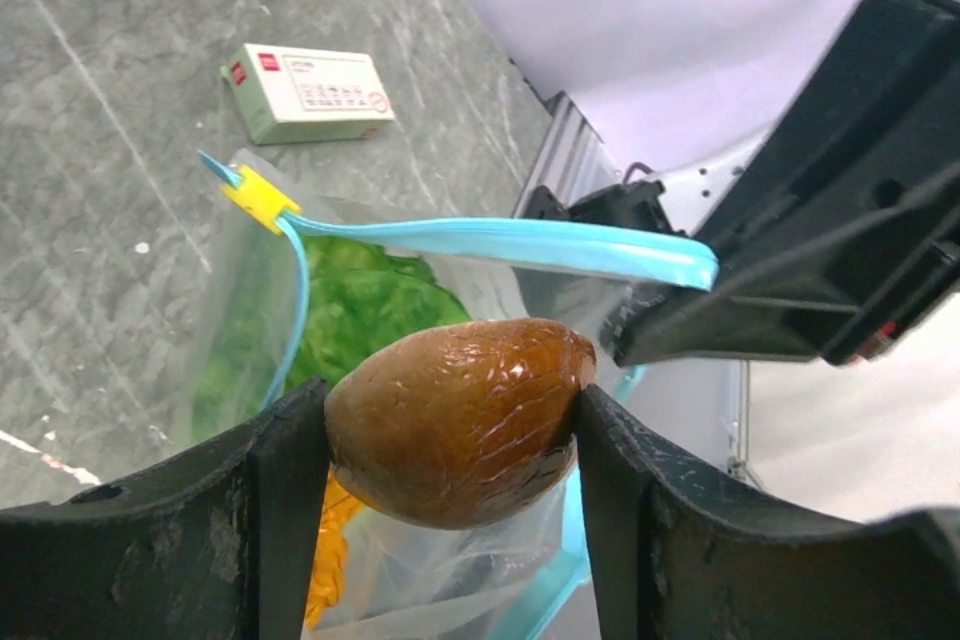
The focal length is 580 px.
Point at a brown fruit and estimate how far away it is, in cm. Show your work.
Location: (448, 432)
Endpoints: (332, 447), (568, 409)
Size in pixels = √((568 - 332)² + (447 - 409)²) = 239 px
True size ≈ 5.4 cm
Distance = focal length · true size / size in pixels = 580 · 5.4 / 239 = 13.1 cm
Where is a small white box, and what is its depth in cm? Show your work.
Location: (307, 92)
Endpoints: (305, 49), (311, 140)
Size in pixels = √((311 - 305)² + (140 - 49)²) = 91 px
True size ≈ 6.2 cm
Distance = focal length · true size / size in pixels = 580 · 6.2 / 91 = 39.5 cm
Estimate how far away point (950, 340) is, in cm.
113.2
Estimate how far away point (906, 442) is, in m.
1.39
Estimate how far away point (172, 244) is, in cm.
34.0
